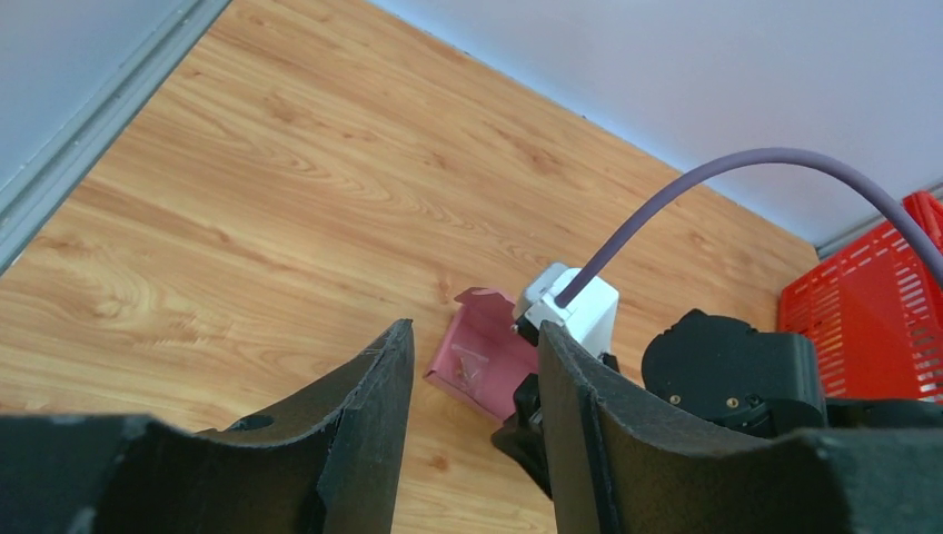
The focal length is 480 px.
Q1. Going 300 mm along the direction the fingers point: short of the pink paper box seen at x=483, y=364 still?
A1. No.

